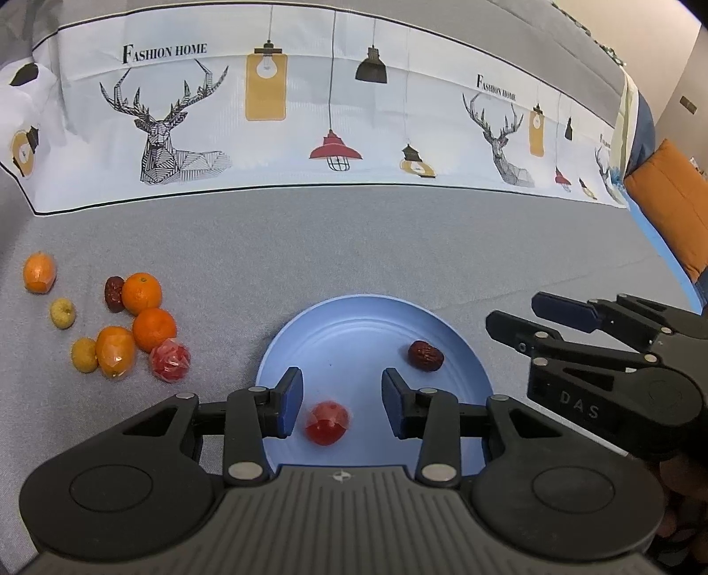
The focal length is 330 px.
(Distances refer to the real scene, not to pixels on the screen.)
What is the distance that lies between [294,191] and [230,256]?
13.2 centimetres

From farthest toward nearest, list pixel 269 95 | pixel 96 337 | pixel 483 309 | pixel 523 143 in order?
pixel 523 143, pixel 269 95, pixel 483 309, pixel 96 337

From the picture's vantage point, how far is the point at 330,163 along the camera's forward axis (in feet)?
1.448

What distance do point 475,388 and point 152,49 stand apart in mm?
578

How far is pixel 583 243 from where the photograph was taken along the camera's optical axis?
0.532m

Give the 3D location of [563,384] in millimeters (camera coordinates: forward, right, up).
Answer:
(113, 92, -37)

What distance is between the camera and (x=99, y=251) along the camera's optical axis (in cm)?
27.2

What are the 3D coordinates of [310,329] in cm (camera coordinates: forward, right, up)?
(27.0, -2.8, -2.8)

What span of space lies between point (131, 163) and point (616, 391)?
0.511 m

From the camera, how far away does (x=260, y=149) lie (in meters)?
0.414

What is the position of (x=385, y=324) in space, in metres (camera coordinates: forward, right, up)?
(0.297, 0.037, -0.026)

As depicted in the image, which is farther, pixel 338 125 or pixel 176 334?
pixel 338 125

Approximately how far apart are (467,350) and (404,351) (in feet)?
0.192

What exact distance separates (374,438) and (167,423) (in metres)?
0.190

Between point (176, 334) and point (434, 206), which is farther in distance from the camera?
point (434, 206)

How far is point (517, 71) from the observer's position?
1.716ft

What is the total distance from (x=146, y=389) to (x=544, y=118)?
2.976 feet

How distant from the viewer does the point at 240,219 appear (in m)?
0.345

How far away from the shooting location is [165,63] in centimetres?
32.6

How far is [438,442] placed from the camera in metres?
0.072

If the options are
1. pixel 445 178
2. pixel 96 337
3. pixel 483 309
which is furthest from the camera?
pixel 445 178

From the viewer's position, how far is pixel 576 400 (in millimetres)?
106

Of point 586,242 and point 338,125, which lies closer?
point 338,125
